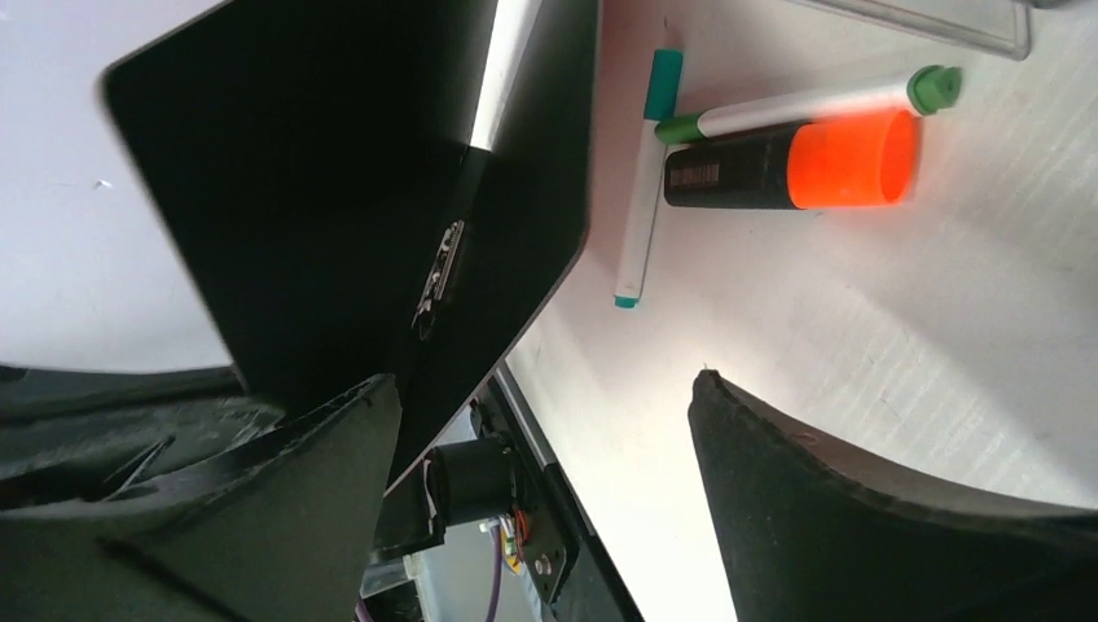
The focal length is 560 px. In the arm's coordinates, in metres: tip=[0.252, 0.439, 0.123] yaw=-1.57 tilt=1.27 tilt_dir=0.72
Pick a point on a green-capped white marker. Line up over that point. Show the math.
Green-capped white marker: pixel (925, 91)
Where the gripper would land: (815, 356)
Gap right in the image ~ 0.039 m
Gap up in the image ~ 0.077 m
Image right, in the arm's axes = (cos(yaw), sin(yaw)) = (cos(-1.57), sin(-1.57)) = (0.001, -1.000)
Image up, in the arm's axes = (-sin(yaw), cos(yaw)) = (1.000, 0.001)
Move = gap right * image right + gap up * image up = 0.039 * (0.001, -1.000) + 0.077 * (1.000, 0.001) = (0.077, -0.039) m
Goal = tip + move = (0.252, 0.439) + (0.077, -0.039) = (0.329, 0.400) m
Distance to move = sqrt(0.077**2 + (-0.039)**2) = 0.086 m
Lined up before moving (within 0.02 m)? 0.086 >= 0.02, so no
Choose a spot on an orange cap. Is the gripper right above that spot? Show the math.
Orange cap: pixel (852, 152)
Where the gripper would land: (815, 356)
Gap right in the image ~ 0.024 m
Gap up in the image ~ 0.063 m
Image right, in the arm's axes = (cos(yaw), sin(yaw)) = (cos(-1.57), sin(-1.57)) = (0.001, -1.000)
Image up, in the arm's axes = (-sin(yaw), cos(yaw)) = (1.000, 0.001)
Move = gap right * image right + gap up * image up = 0.024 * (0.001, -1.000) + 0.063 * (1.000, 0.001) = (0.063, -0.024) m
Goal = tip + move = (0.252, 0.439) + (0.063, -0.024) = (0.315, 0.415) m
Distance to move = sqrt(0.063**2 + (-0.024)**2) = 0.067 m
Lined up (within 0.02 m)? 0.067 >= 0.02, so no
